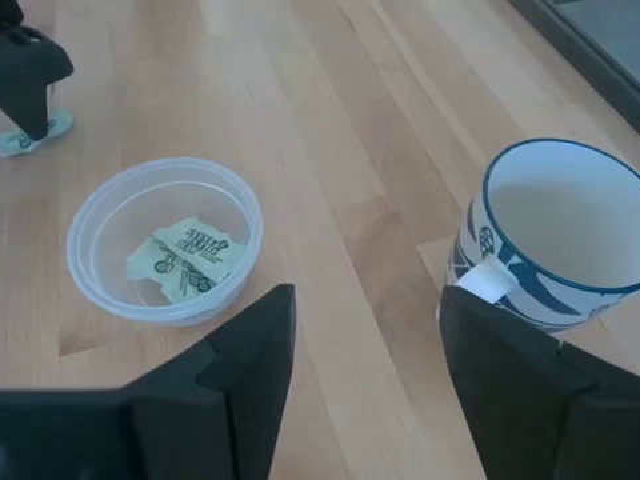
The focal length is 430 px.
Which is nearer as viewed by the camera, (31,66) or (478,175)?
(31,66)

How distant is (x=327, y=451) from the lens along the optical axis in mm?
230

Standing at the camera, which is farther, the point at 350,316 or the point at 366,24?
the point at 366,24

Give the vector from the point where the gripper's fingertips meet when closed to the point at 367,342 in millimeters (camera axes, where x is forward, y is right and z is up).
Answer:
(155, 17, -44)

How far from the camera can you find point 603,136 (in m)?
0.373

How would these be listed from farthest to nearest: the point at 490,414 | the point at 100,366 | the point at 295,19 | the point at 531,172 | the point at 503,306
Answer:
the point at 295,19
the point at 100,366
the point at 531,172
the point at 503,306
the point at 490,414

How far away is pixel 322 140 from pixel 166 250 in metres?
0.156

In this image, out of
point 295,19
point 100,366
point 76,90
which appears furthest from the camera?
point 295,19

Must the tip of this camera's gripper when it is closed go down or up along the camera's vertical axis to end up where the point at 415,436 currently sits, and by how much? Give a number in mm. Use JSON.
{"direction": "down", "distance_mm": 90}

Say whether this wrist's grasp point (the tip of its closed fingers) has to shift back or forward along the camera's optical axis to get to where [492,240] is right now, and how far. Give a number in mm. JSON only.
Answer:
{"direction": "forward", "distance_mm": 79}

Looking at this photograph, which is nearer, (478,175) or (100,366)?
(100,366)

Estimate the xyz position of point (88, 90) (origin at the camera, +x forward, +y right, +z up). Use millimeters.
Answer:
(379, -203, 132)

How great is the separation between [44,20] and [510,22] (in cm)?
48.6

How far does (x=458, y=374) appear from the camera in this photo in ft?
0.307

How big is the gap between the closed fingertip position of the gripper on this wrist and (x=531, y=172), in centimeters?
15.4

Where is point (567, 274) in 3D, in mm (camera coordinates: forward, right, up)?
(231, 135, -19)

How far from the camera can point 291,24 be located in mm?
446

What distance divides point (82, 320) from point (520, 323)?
26.3cm

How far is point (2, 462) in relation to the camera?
0.035 metres

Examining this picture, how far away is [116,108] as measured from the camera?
0.369m

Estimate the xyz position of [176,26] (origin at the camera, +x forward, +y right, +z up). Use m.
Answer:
(0.436, -0.145, 0.216)

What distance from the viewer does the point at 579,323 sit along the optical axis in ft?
0.639

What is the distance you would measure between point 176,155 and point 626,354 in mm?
345

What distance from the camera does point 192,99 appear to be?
378 millimetres

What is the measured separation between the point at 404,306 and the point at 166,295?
14.9 cm

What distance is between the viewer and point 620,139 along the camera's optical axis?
1.221 feet

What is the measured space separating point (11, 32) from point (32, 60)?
2.5 cm
